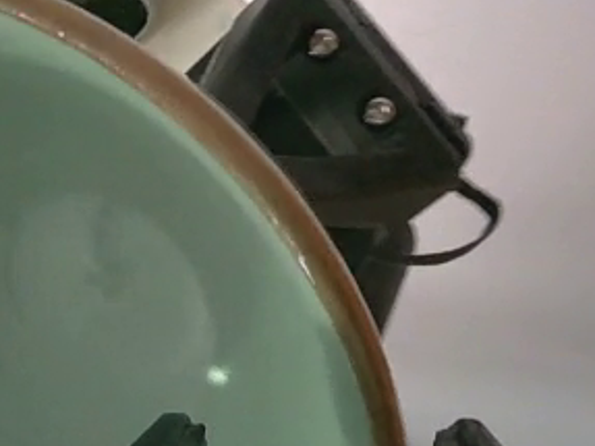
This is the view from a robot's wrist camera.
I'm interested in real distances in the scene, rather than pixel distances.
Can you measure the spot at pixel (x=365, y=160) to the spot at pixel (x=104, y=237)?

Approximately 2.7 inches.

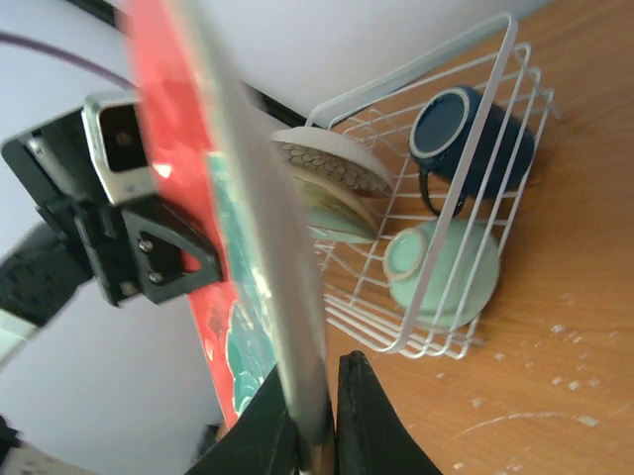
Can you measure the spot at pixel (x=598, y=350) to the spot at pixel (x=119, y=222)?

Approximately 13.4 inches.

